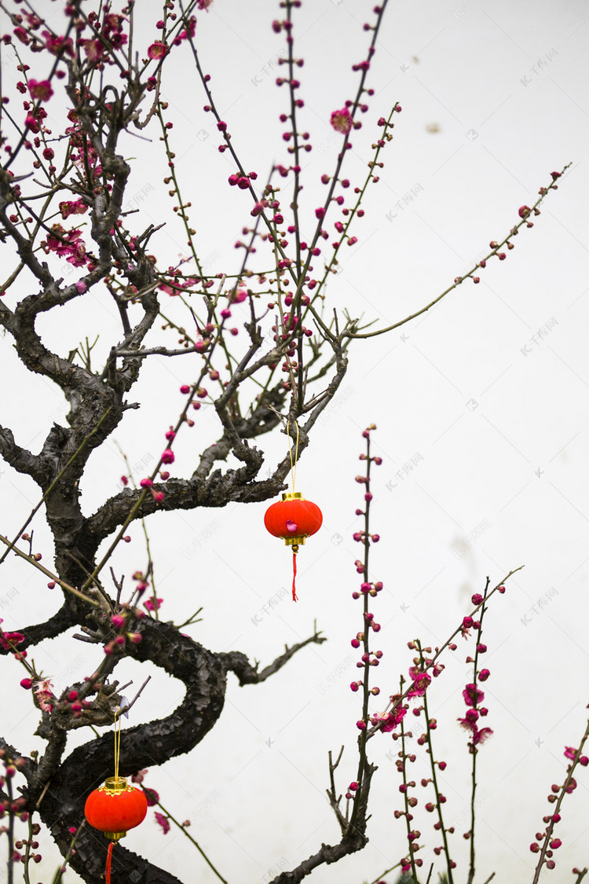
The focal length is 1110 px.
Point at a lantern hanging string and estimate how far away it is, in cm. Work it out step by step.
Location: (118, 740)
Opposite edges: (116, 779), (118, 706)
Span in pixels = √((118 − 116)² + (779 − 706)²) = 73 px
Physical span ≈ 6.1 cm
Distance from the camera = focal length × physical span / span in pixels = 1110 × 6.1 / 73 = 92.8 cm
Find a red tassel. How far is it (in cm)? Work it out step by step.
Location: (294, 577)
Opposite edges: (294, 552), (294, 601)
Span in pixels = 601 − 552 = 49 px
Physical span ≈ 4.2 cm
Distance from the camera = focal length × physical span / span in pixels = 1110 × 4.2 / 49 = 95.1 cm
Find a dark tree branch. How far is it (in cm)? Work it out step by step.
Location: (252, 671)
Opposite edges: (228, 671), (326, 641)
Span in pixels = √((326 − 228)² + (671 − 641)²) = 102 px
Physical span ≈ 9.3 cm
Distance from the camera = focal length × physical span / span in pixels = 1110 × 9.3 / 102 = 101.2 cm
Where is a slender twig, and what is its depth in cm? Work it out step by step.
Location: (466, 276)
Opposite edges: (350, 336), (569, 164)
Span in pixels = √((569 − 350)² + (336 − 164)²) = 278 px
Physical span ≈ 24.3 cm
Distance from the camera = focal length × physical span / span in pixels = 1110 × 24.3 / 278 = 97.0 cm
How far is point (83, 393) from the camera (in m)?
0.99
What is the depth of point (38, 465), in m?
0.97
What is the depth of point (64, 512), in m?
0.99
